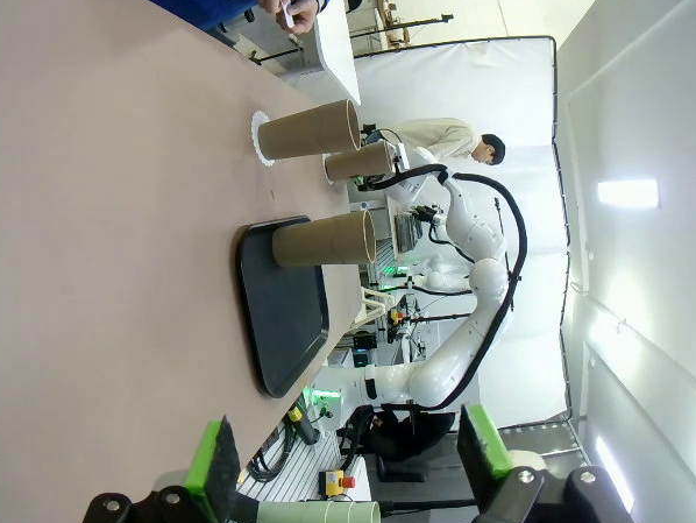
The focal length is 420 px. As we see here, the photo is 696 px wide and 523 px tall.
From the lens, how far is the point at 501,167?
3231 mm

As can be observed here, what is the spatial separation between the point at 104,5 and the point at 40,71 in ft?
0.400

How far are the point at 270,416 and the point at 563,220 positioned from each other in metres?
3.493

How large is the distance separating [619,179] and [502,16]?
324.3 centimetres

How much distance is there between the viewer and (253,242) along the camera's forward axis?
2.021 ft

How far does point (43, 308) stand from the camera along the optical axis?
0.259 m

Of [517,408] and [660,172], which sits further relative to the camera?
[517,408]

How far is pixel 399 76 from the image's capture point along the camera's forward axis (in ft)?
9.691

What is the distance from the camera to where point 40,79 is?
0.835 ft

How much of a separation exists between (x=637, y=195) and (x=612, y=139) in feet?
1.907

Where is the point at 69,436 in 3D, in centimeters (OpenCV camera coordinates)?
(-21.7, 13.3, 25.7)

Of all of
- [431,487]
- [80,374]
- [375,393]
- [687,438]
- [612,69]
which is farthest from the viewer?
[431,487]

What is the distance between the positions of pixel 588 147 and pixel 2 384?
13.639ft

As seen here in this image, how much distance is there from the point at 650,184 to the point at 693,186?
531 mm

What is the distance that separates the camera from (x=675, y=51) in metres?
1.738

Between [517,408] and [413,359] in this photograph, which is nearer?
[413,359]

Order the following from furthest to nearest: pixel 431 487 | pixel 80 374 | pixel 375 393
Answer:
1. pixel 431 487
2. pixel 375 393
3. pixel 80 374

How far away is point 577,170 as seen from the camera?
3.706 meters

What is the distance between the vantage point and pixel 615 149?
2848 mm

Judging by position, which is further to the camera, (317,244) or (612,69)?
(612,69)

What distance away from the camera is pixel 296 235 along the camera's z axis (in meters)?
0.664

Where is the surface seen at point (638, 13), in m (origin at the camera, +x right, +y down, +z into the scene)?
(1.957, -1.699, 2.016)

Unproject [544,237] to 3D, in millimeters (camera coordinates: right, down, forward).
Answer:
(1717, -221, 3441)
